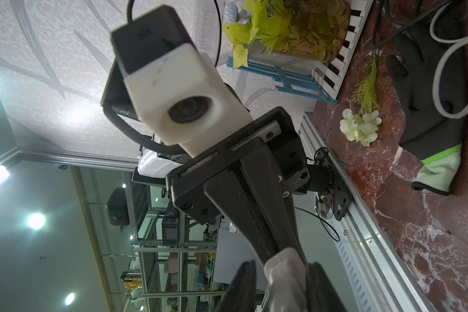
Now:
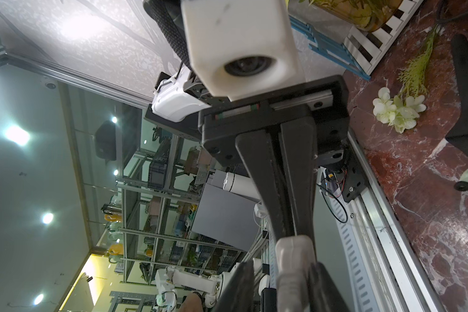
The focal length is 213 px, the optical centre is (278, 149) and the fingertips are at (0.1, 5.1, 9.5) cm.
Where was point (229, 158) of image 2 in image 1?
[205, 213]
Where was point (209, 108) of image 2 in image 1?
[178, 167]
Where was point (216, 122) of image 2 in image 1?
[182, 179]
